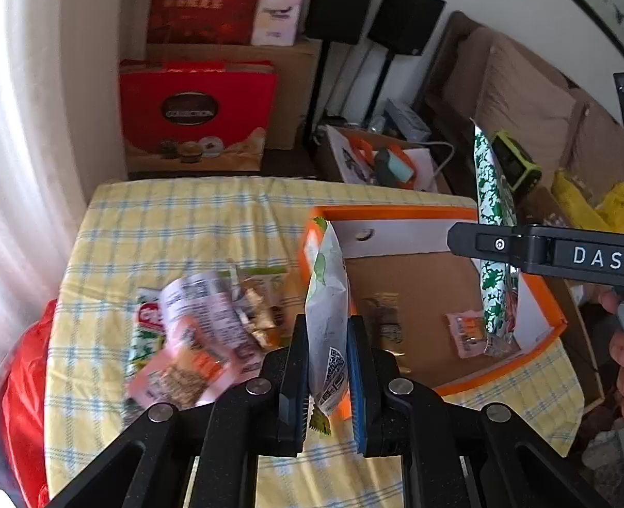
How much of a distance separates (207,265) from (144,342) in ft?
0.336

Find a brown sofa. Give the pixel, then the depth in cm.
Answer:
[527, 102], 78.2 cm

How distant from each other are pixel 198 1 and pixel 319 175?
0.476 meters

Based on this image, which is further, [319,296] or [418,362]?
[418,362]

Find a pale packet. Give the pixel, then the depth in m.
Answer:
(326, 319), 0.110 m

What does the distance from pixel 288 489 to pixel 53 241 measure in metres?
0.373

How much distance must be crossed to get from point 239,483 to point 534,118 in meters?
1.184

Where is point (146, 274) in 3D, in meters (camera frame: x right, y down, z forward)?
(-0.156, 0.020, 0.273)

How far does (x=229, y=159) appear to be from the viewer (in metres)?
0.630

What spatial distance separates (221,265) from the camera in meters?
0.298

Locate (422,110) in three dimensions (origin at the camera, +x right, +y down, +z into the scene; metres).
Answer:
(0.381, -0.499, 0.985)

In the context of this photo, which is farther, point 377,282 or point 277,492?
point 377,282

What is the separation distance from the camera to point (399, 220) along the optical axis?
0.309 metres

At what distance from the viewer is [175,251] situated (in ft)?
0.972

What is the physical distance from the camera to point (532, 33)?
2.675ft

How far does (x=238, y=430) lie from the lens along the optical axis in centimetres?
6.2

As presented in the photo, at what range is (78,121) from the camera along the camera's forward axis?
0.884 feet

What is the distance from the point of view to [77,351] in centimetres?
20.9

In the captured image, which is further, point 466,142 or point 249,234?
point 466,142
